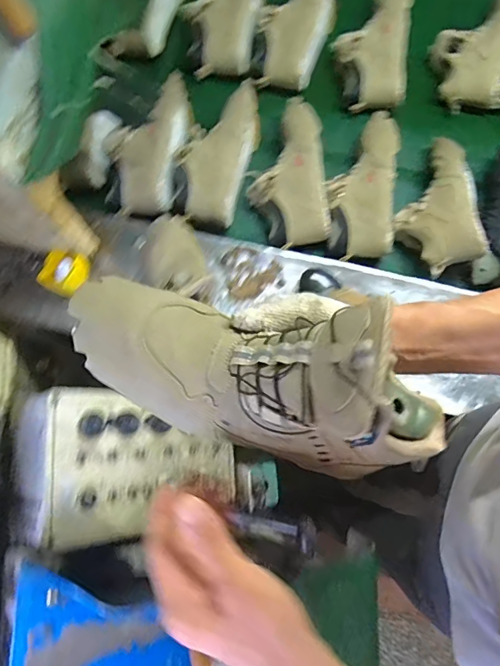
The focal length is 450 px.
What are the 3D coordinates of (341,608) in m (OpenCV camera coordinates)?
(0.093, 0.281, 0.459)

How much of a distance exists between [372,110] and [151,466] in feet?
2.650

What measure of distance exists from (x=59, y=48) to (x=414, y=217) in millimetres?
624

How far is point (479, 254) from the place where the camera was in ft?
2.605

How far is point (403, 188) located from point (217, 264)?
1.501 ft

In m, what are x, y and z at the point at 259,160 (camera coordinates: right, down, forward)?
(0.021, -0.381, 0.997)

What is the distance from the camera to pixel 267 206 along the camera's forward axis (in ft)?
2.798

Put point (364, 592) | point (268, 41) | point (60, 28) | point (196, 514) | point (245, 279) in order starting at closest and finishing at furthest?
point (196, 514), point (364, 592), point (60, 28), point (245, 279), point (268, 41)

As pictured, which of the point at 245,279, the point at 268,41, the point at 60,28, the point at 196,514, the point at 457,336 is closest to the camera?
the point at 196,514

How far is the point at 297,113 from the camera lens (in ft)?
2.799

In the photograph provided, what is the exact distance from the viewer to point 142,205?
2.748 ft

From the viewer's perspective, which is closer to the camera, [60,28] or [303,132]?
[60,28]

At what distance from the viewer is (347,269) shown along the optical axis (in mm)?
814

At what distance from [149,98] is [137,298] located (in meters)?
0.508

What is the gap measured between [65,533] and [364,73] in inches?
38.82

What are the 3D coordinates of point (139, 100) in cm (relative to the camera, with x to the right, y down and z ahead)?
(-17.4, -36.8, 71.2)

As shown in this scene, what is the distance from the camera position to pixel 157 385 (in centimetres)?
33.9

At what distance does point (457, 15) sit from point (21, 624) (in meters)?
1.376

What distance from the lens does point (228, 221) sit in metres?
0.857

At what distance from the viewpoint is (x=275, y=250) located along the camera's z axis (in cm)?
83.1

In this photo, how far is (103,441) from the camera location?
70.1 cm

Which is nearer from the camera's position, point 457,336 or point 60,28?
point 457,336

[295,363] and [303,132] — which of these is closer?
[295,363]
